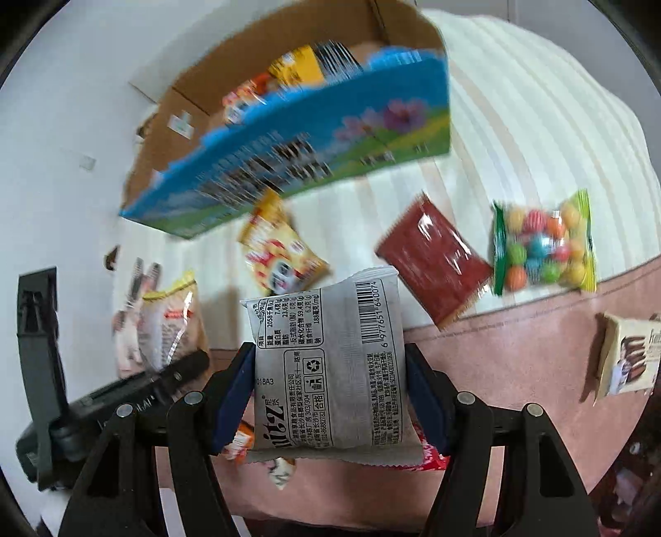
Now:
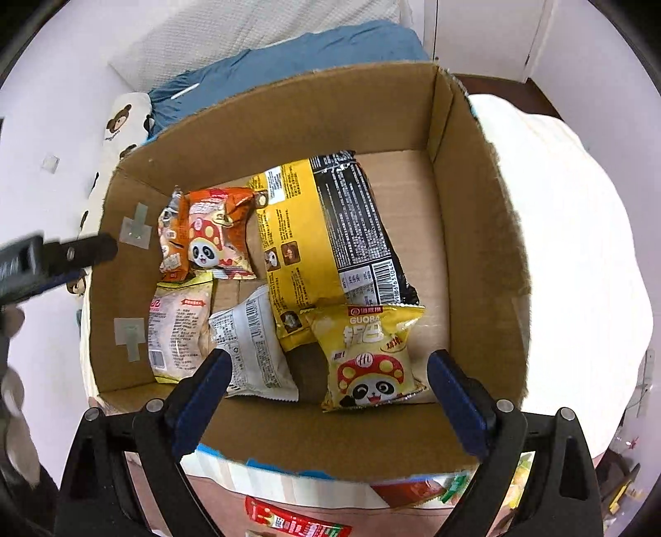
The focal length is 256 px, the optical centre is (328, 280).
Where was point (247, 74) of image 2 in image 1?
hidden
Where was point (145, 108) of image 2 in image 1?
hidden
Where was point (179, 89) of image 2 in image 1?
hidden
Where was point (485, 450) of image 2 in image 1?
on the gripper
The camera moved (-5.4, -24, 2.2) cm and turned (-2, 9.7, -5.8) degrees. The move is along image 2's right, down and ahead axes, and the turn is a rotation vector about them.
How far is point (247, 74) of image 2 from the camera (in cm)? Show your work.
Match in image 1: hidden, so can't triangulate
Depth ≈ 80.7 cm
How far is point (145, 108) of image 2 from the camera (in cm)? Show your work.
Match in image 1: hidden, so can't triangulate
Depth ≈ 79.0 cm
